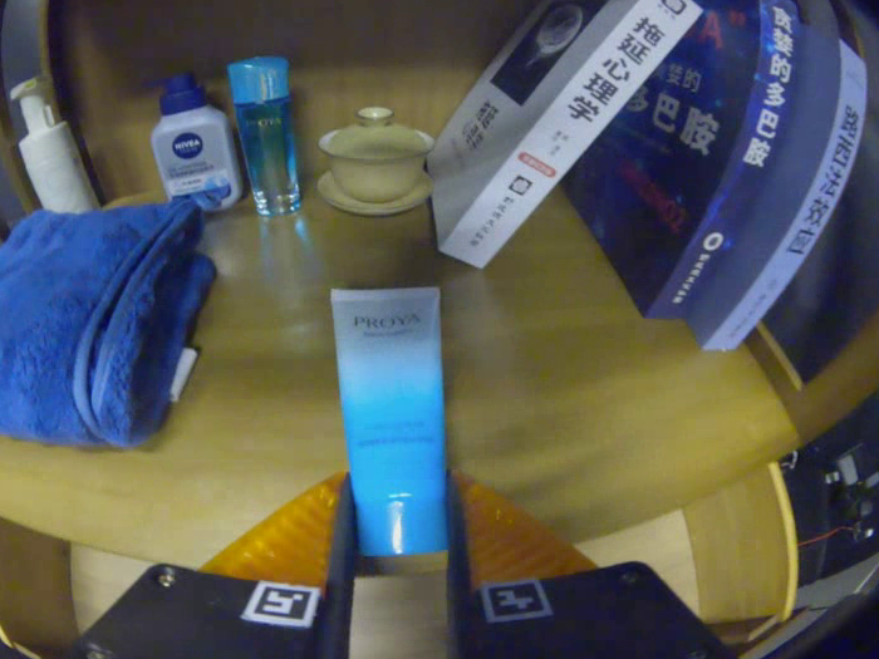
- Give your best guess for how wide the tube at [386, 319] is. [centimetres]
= 3.4
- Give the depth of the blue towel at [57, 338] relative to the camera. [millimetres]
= 130
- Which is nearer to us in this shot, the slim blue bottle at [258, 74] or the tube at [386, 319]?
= tube
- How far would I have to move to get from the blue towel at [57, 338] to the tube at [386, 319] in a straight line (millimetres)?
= 143
